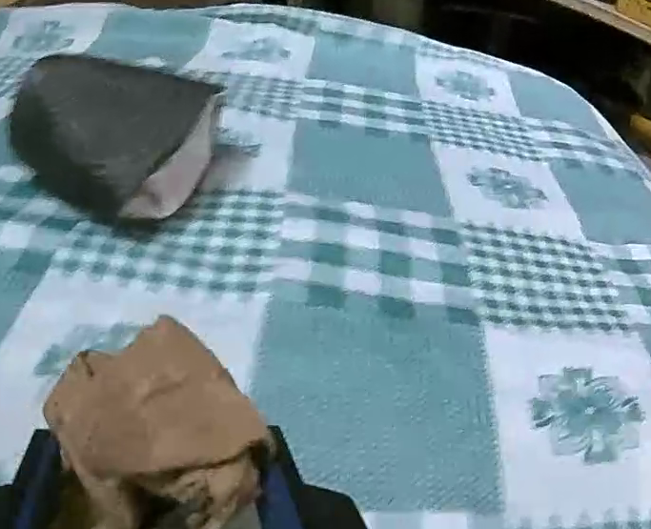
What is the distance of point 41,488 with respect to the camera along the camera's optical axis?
0.285 feet

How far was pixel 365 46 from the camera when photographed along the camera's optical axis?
436 millimetres

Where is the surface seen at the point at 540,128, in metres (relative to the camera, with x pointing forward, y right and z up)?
(0.389, 0.157, 0.094)

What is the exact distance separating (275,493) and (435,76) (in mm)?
386

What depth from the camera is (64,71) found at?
21.1 centimetres

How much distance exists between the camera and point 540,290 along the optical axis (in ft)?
0.780

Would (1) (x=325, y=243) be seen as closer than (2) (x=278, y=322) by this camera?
No

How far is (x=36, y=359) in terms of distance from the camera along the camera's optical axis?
15.7cm

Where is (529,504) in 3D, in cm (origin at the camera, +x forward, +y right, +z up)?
(15.3, 6.3, -6.6)

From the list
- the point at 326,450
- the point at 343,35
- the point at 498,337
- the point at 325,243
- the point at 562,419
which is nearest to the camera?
the point at 326,450

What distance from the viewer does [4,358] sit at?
15.5cm

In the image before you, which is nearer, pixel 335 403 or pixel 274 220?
pixel 335 403

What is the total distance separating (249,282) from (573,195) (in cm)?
21.1

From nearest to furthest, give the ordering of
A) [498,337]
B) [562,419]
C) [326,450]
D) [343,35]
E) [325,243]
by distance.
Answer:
[326,450], [562,419], [498,337], [325,243], [343,35]

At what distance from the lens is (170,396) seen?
0.108 metres

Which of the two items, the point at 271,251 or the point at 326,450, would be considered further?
the point at 271,251

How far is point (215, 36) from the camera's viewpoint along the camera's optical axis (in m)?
0.403

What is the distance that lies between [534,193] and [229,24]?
0.832 ft

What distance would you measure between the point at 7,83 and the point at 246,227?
0.207 metres

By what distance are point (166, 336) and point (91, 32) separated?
34.3 cm

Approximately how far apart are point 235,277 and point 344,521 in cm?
13.0

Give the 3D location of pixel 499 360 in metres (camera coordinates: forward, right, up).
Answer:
(0.198, 0.062, -0.032)

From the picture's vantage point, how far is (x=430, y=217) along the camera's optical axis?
26.3 centimetres
